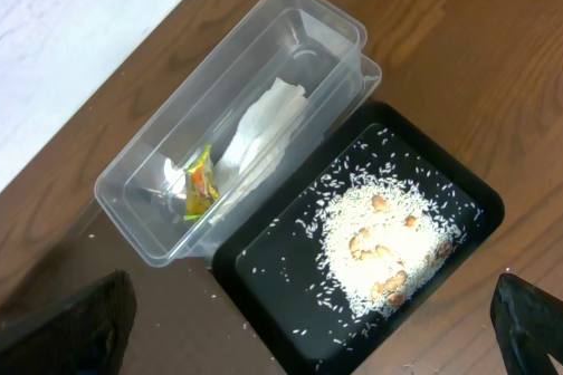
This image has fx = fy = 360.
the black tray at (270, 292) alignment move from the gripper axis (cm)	4.4 left, then 22.6 down
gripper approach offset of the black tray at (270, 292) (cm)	24.7
